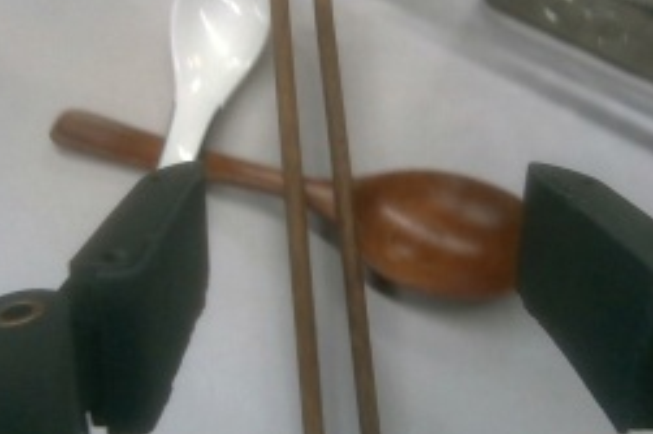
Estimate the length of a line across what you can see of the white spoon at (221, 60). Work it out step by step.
Physical size ≈ 3.4 cm
Opposite edges: (169, 56), (254, 64)
Size in the image = √((254 − 169)² + (64 − 56)²) = 85 px
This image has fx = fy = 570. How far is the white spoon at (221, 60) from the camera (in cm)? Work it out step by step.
Distance from the camera = focal length × physical size / size in the image = 570 × 3.4 / 85 = 22.8 cm
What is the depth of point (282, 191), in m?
0.190
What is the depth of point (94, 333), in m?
0.067
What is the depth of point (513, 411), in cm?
16.1
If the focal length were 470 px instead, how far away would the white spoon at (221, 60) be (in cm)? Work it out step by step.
Distance from the camera = focal length × physical size / size in the image = 470 × 3.4 / 85 = 18.8 cm
